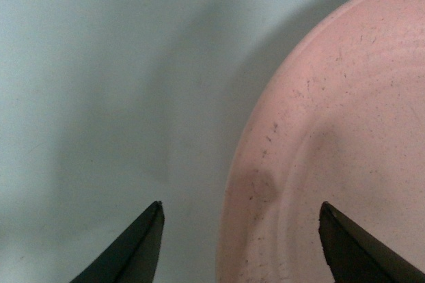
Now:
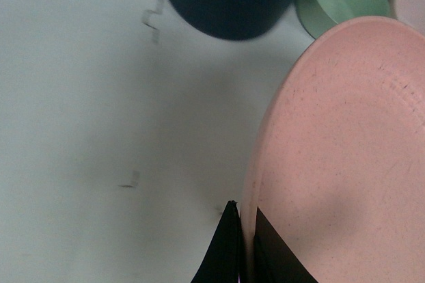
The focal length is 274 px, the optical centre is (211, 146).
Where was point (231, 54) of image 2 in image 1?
out of view
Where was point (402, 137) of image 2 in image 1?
out of view
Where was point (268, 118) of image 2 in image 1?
moved
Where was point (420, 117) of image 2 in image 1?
out of view
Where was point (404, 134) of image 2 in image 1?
out of view
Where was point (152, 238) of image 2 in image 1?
out of view
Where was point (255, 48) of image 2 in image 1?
out of view
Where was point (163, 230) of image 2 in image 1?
out of view
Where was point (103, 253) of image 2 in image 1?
out of view
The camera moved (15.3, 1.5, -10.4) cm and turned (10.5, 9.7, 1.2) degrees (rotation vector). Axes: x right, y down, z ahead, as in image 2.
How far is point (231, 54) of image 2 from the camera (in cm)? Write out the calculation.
Same point in image 1: out of view, so can't triangulate
Depth by eye ≈ 32.1 cm
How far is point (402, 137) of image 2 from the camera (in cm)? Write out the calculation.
Same point in image 1: out of view, so can't triangulate
Depth by eye ≈ 18.4 cm
